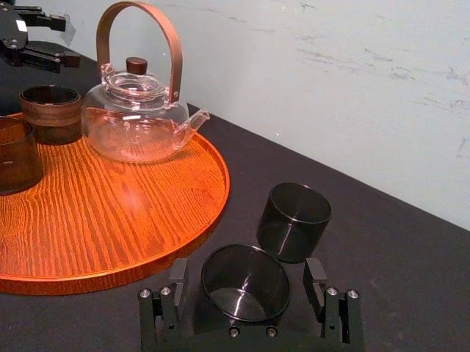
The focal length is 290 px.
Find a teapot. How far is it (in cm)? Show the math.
Location: (136, 120)
Edge pixels: (102, 15), (160, 159)
Apparent size = sqrt((160 - 102)^2 + (159 - 15)^2) = 155 px
True size ≈ 18.6 cm
Distance from the camera = focal length * true size / apparent size = 290 * 18.6 / 155 = 34.8 cm
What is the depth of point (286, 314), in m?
0.25
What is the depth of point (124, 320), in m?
0.22
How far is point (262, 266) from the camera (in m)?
0.24
